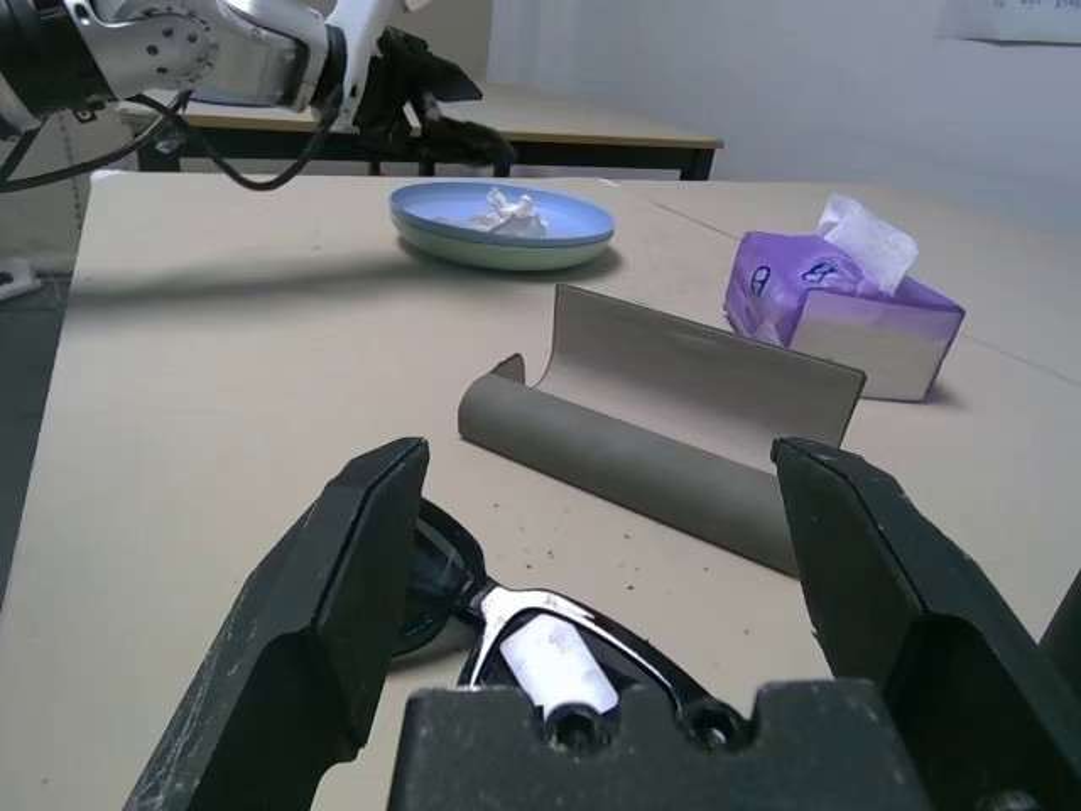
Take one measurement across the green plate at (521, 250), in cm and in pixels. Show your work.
Physical span ~ 14.5 cm
Edge pixels: (402, 238), (590, 258)
Span in the image = sqrt((590 - 402)**2 + (258 - 238)**2) = 189 px
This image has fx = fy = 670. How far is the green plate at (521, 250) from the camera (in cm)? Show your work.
Distance = focal length * physical span / span in the image = 670 * 14.5 / 189 = 51.4 cm
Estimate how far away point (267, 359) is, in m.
0.33
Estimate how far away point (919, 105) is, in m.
1.53
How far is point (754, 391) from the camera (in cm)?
30.9
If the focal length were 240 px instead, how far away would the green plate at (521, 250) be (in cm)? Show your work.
Distance = focal length * physical span / span in the image = 240 * 14.5 / 189 = 18.4 cm
